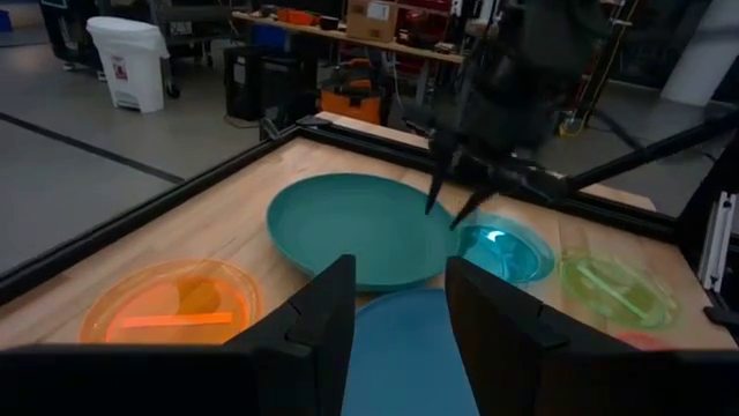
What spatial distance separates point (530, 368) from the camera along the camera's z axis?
6.2 centimetres

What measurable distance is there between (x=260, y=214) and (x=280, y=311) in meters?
0.499

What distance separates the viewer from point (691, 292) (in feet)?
1.735

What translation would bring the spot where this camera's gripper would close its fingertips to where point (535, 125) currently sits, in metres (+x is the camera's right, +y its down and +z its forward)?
(0.129, -0.093, 0.207)

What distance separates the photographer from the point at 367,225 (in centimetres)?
54.9

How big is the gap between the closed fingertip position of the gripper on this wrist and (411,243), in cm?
41.3

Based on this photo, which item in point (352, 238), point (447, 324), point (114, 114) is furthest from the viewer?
point (114, 114)

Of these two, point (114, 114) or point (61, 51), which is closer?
point (114, 114)

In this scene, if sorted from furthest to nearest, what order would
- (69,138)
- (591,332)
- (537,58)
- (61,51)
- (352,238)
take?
(61,51)
(69,138)
(352,238)
(537,58)
(591,332)

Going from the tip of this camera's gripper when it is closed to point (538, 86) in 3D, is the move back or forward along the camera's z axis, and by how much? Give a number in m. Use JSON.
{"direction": "forward", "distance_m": 0.192}

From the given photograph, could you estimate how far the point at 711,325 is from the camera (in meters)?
0.476

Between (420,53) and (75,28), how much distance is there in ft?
10.988

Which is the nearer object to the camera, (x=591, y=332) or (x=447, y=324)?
(x=591, y=332)

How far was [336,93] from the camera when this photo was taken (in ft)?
9.416

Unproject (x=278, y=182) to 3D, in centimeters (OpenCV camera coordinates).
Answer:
(-15.8, -5.1, 63.5)

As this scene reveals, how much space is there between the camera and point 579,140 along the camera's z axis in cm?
357.9

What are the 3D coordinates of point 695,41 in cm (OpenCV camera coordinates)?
(326.2, -172.2, 373.2)

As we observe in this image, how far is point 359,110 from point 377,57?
24.96 inches

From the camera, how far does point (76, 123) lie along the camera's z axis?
108.53 inches

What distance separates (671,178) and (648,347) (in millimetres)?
3362

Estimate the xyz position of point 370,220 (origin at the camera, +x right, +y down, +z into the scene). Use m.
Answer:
(-0.003, 0.012, 0.561)

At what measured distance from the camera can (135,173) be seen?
2277 millimetres

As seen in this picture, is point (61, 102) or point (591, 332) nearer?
point (591, 332)

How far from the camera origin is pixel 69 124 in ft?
8.934

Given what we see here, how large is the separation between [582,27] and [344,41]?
9.438 feet

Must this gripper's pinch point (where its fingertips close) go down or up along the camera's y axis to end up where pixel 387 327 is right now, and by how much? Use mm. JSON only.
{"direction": "down", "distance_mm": 97}

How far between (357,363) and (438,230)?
24.1 cm
